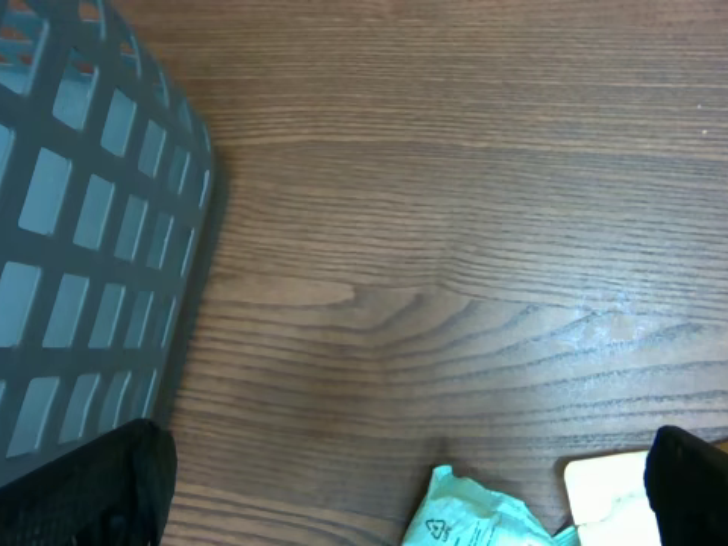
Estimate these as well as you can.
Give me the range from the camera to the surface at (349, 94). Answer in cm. 30.7
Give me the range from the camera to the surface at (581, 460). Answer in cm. 24.3
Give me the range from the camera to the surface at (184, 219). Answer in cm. 24.5
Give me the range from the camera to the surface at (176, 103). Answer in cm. 22.8
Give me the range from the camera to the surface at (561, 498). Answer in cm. 24.2
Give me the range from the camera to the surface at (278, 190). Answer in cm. 30.5
